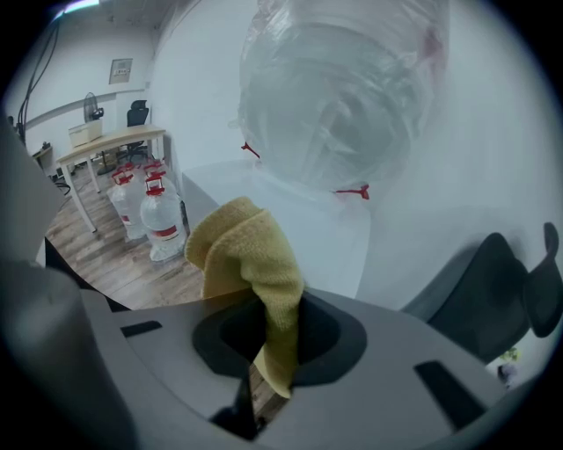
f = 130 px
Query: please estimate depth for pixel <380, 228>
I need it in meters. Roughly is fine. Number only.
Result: 0.30
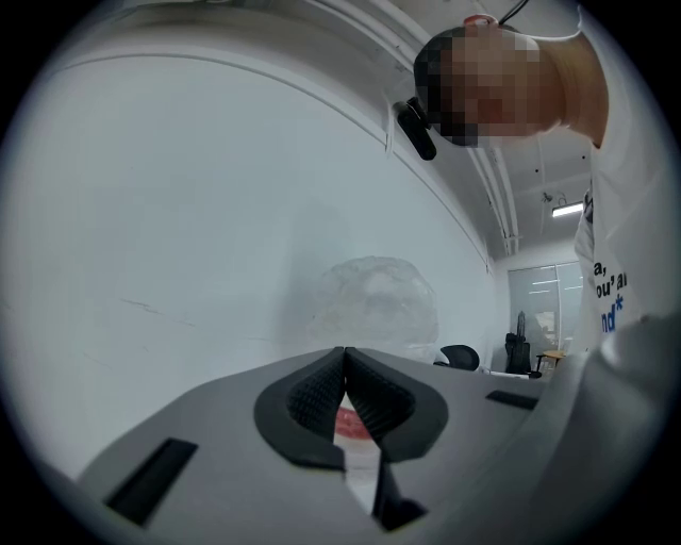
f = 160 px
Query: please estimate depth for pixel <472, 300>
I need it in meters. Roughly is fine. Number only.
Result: 1.29
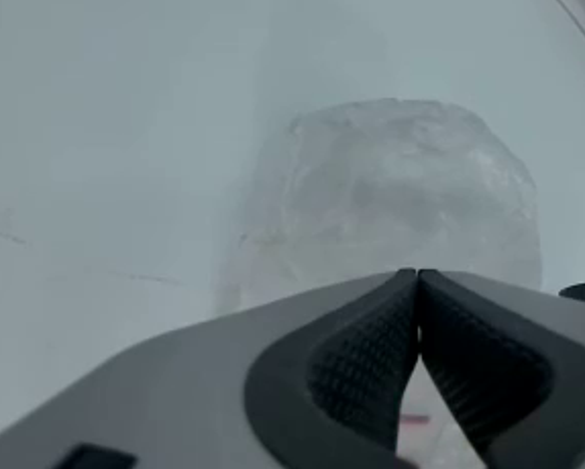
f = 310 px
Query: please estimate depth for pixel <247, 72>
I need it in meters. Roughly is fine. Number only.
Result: 0.35
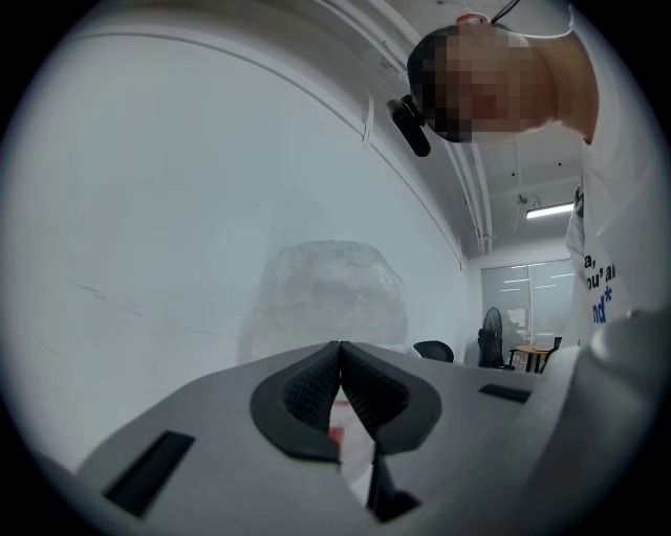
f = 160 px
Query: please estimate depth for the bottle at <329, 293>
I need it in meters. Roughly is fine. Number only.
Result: 0.18
